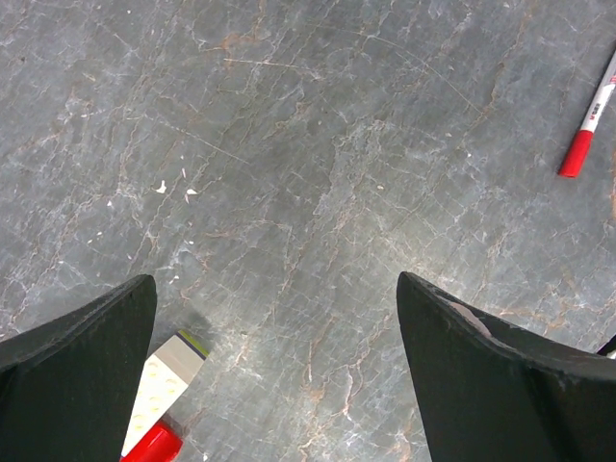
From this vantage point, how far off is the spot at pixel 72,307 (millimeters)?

336

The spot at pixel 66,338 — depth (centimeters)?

8.7

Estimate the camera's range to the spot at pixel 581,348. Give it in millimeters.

361

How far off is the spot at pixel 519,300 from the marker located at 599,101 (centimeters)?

17.8

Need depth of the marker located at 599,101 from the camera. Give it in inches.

14.2

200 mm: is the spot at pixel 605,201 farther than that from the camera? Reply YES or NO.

YES

